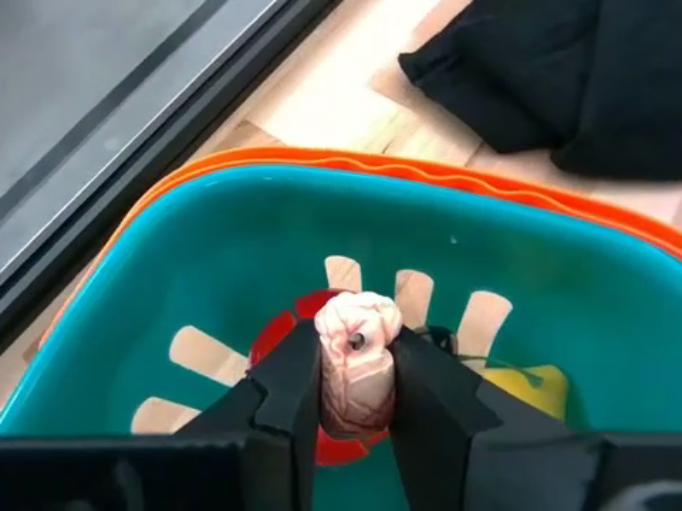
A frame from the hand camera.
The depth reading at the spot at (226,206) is 15.4cm.
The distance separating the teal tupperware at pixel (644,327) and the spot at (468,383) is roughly 8.6cm.
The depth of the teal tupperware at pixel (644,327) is 13.2cm.
